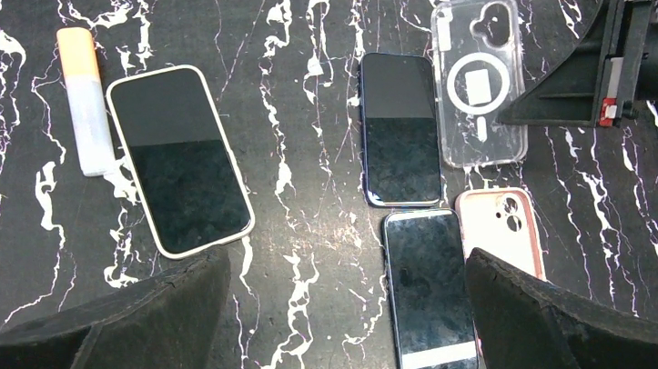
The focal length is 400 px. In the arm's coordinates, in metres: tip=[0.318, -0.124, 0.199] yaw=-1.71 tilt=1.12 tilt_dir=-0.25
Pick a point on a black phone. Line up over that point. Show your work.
Black phone: at (422, 233)
Where the gripper would land: (296, 279)
Offset right in the image: about 0.108 m
Offset up in the image: about 0.041 m
Image right, in the arm's axes = (cos(yaw), sin(yaw)) = (cos(-1.71), sin(-1.71)) = (-0.139, -0.990)
Image up, in the arm's axes = (-sin(yaw), cos(yaw)) = (0.990, -0.139)
Move = offset right * image right + offset up * image up = 0.108 * (-0.139, -0.990) + 0.041 * (0.990, -0.139) = (0.026, -0.113) m
Goal = tip + move = (0.318, -0.124) + (0.026, -0.113) = (0.344, -0.237) m
Distance to move = sqrt(0.026^2 + (-0.113)^2) = 0.116 m
Lined up before the move (within 0.02 m)? 0.116 >= 0.02, so no
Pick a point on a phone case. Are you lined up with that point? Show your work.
Phone case: at (476, 30)
Where the gripper would land: (296, 279)
Offset right in the image: about 0.152 m
Offset up in the image: about 0.227 m
Image right, in the arm's axes = (cos(yaw), sin(yaw)) = (cos(-1.71), sin(-1.71)) = (-0.139, -0.990)
Image up, in the arm's axes = (-sin(yaw), cos(yaw)) = (0.990, -0.139)
Move = offset right * image right + offset up * image up = 0.152 * (-0.139, -0.990) + 0.227 * (0.990, -0.139) = (0.204, -0.182) m
Goal = tip + move = (0.318, -0.124) + (0.204, -0.182) = (0.522, -0.306) m
Distance to move = sqrt(0.204^2 + (-0.182)^2) = 0.273 m
Lined up (within 0.02 m)? 0.273 >= 0.02, so no
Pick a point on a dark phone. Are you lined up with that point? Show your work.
Dark phone: at (194, 198)
Where the gripper would land: (296, 279)
Offset right in the image: about -0.082 m
Offset up in the image: about 0.059 m
Image right, in the arm's axes = (cos(yaw), sin(yaw)) = (cos(-1.71), sin(-1.71)) = (-0.139, -0.990)
Image up, in the arm's axes = (-sin(yaw), cos(yaw)) = (0.990, -0.139)
Move = offset right * image right + offset up * image up = -0.082 * (-0.139, -0.990) + 0.059 * (0.990, -0.139) = (0.070, 0.073) m
Goal = tip + move = (0.318, -0.124) + (0.070, 0.073) = (0.388, -0.051) m
Distance to move = sqrt(0.070^2 + 0.073^2) = 0.101 m
Lined up (within 0.02 m)? 0.101 >= 0.02, so no
